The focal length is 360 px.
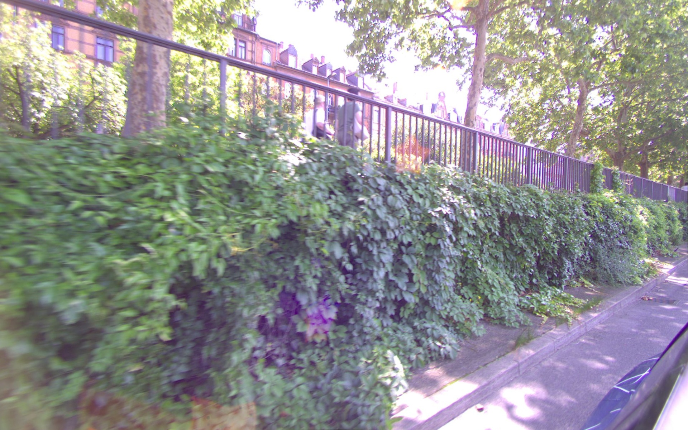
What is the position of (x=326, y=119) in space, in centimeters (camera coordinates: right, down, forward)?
(-12, -88, 354)

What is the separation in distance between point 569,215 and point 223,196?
19.5 ft

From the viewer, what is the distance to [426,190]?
3.75 metres

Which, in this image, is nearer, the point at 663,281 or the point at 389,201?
the point at 389,201

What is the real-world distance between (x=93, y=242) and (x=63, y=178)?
0.37 m

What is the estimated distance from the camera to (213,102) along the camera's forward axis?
9.11ft

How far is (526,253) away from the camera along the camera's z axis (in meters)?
5.50

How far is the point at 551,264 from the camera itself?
620cm

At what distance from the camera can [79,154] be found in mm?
2107

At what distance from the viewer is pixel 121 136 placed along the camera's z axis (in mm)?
2416

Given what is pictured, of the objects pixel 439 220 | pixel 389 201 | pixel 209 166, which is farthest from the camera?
pixel 439 220

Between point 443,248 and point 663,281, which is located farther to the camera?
point 663,281

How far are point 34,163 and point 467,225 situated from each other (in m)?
3.91

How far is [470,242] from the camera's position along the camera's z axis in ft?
14.4

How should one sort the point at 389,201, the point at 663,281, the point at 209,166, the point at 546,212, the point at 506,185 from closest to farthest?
the point at 209,166
the point at 389,201
the point at 546,212
the point at 506,185
the point at 663,281

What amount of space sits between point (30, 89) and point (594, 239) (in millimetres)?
9086

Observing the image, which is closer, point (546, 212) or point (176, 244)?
point (176, 244)

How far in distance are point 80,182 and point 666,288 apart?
9.85 metres

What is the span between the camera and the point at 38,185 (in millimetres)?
1838

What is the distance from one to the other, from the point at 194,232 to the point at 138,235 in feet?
0.91

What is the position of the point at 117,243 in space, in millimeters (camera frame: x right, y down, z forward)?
(-1175, 168, 1881)

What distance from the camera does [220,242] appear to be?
7.41 ft

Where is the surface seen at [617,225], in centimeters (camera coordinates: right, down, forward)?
(591, 30, 757)
